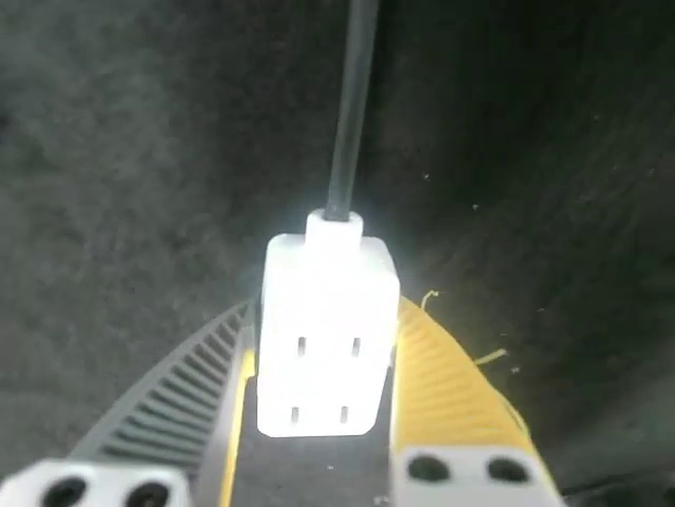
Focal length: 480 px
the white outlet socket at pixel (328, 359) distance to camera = 11.7 centimeters
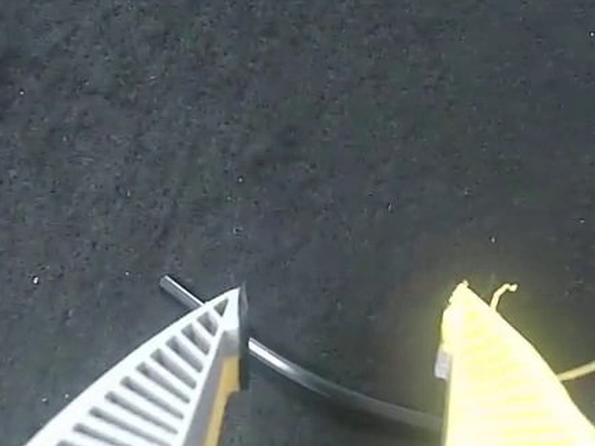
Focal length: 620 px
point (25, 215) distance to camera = 20.3 centimeters
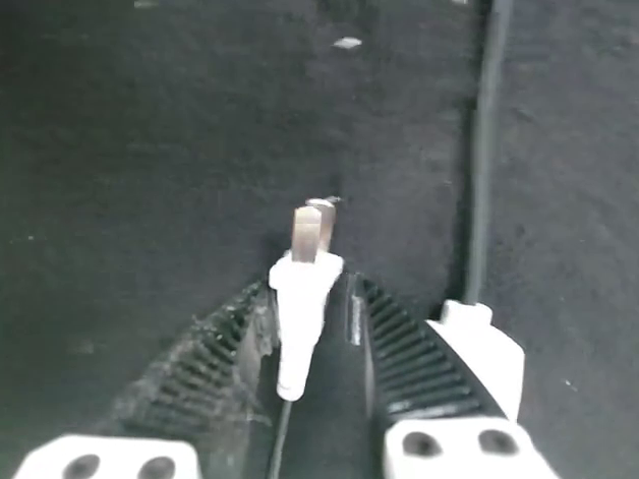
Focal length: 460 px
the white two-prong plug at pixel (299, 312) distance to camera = 11.6 centimeters
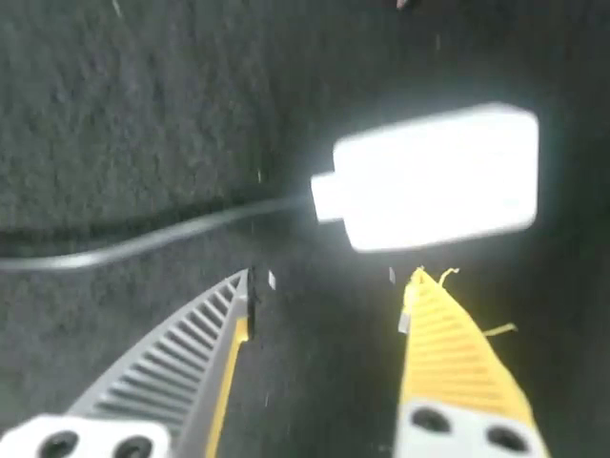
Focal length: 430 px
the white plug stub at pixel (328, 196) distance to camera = 13.0 centimeters
